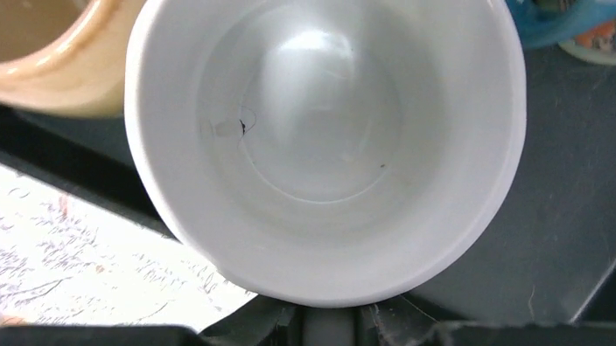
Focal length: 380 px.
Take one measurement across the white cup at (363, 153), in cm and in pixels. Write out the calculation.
Physical size ≈ 8.5 cm
Edge pixels: (132, 153), (519, 153)
Size in pixels = 519 - 132 = 387 px
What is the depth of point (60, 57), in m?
0.088
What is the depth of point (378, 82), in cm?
12.4
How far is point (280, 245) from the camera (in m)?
0.100
